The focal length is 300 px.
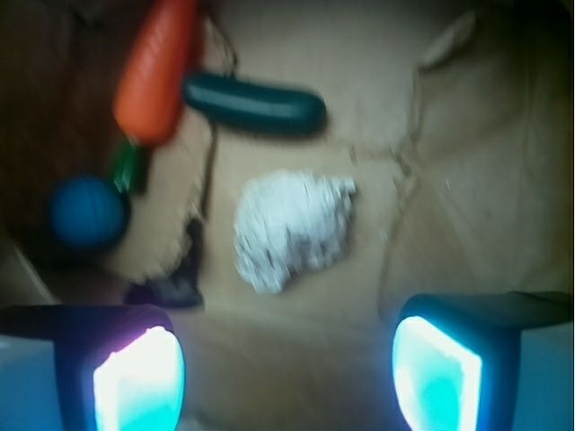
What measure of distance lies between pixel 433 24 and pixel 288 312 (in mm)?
160

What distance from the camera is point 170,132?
6.65 inches

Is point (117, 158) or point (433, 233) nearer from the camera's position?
point (433, 233)

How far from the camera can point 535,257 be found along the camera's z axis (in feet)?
0.393

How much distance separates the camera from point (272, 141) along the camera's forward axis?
0.518 ft

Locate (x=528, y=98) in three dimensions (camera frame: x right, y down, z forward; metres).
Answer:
(0.111, -0.053, 0.118)

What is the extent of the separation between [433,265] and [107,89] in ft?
0.703

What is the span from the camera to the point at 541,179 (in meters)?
0.118

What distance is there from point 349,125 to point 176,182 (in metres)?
0.100

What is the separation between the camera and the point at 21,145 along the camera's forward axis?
15.9cm

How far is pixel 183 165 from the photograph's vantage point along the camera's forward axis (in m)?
0.169

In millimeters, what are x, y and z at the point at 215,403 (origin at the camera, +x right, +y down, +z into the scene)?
(-25, 77, 121)

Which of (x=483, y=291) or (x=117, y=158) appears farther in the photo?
(x=117, y=158)

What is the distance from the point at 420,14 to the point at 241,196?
126 millimetres

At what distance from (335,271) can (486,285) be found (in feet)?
0.230

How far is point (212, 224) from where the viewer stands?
6.63 inches

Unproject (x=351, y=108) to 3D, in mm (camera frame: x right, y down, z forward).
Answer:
(39, -56, 146)

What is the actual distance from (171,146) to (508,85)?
172 mm

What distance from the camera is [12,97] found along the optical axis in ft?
0.475

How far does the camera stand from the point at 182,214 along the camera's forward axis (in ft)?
0.512
